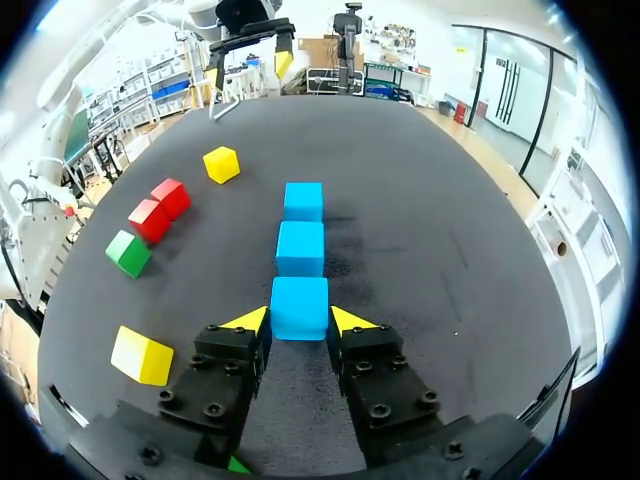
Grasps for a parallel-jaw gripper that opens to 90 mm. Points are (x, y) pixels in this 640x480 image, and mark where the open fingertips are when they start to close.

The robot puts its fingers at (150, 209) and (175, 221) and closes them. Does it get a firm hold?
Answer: Yes

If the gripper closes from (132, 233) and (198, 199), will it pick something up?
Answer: Yes

